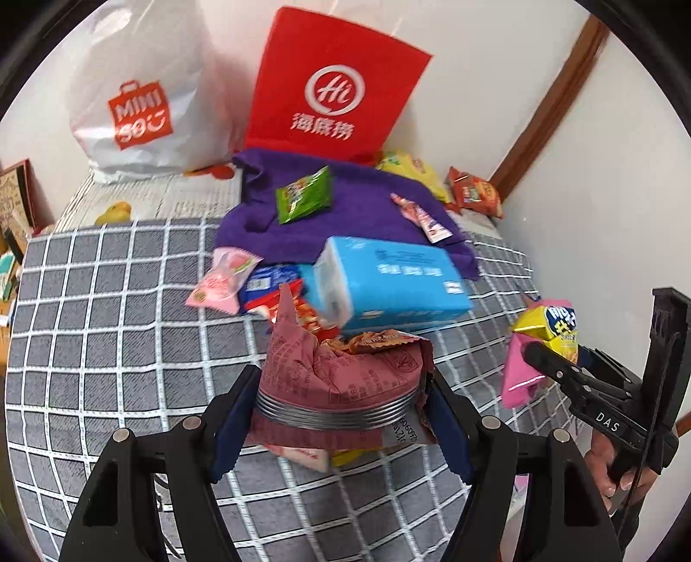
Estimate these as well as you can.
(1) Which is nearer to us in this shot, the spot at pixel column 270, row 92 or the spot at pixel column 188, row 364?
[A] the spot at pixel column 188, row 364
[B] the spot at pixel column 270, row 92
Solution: [A]
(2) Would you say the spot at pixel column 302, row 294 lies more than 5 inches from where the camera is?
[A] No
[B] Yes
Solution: [B]
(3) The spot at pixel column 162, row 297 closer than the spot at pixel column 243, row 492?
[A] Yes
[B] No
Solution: [B]
